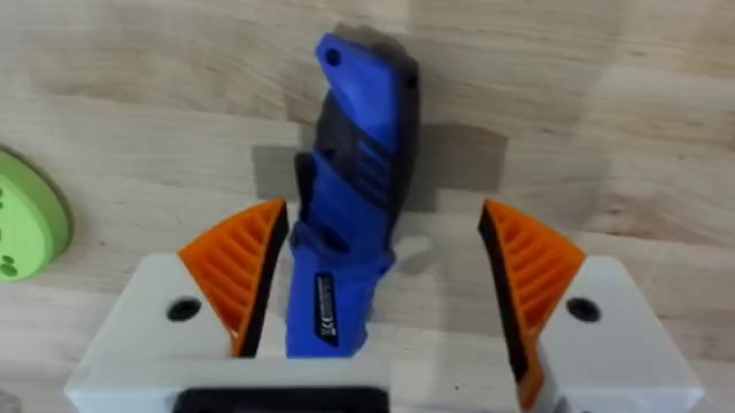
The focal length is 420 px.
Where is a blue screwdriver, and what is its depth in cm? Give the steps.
Pixel: (349, 196)
Edge pixels: (299, 188), (402, 206)
Apparent size = sqrt((402 - 299)^2 + (206 - 188)^2) = 105 px
Actual size: about 5.6 cm
Distance from the camera = focal length * actual size / apparent size = 420 * 5.6 / 105 = 22.4 cm
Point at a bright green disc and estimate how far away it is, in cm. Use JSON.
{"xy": [23, 224], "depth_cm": 24.9}
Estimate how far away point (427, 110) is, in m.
0.219
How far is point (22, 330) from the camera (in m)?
0.322
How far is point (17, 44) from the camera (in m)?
0.220
